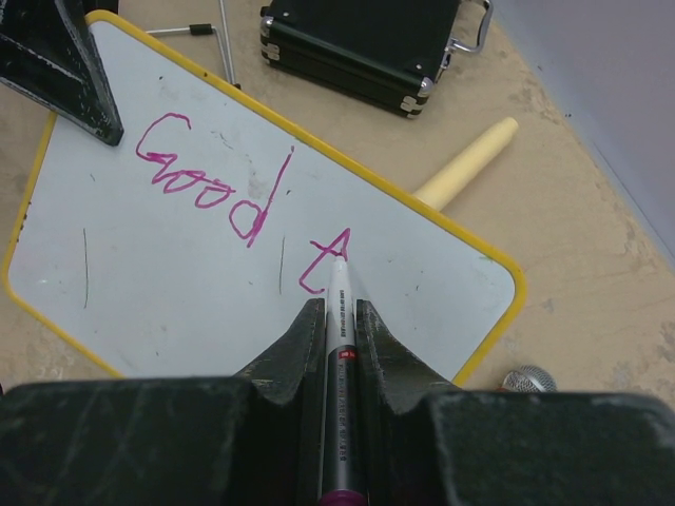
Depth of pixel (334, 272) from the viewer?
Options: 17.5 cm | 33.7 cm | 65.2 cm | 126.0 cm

17.5 cm

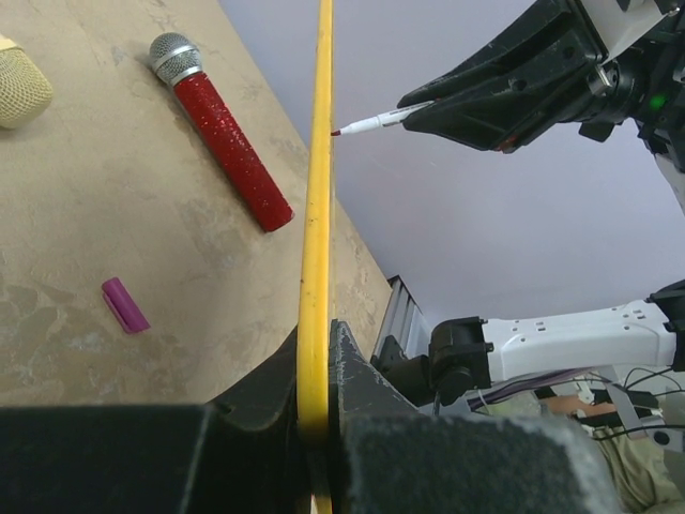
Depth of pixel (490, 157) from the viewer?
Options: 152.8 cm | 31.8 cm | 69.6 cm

69.6 cm

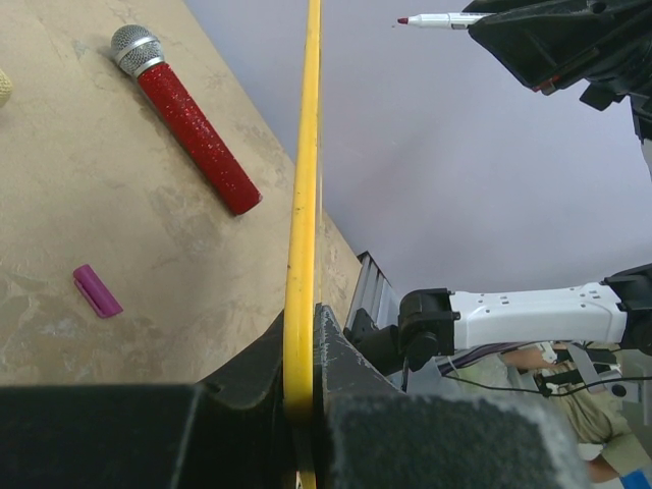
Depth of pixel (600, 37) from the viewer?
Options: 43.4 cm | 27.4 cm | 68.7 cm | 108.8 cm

27.4 cm

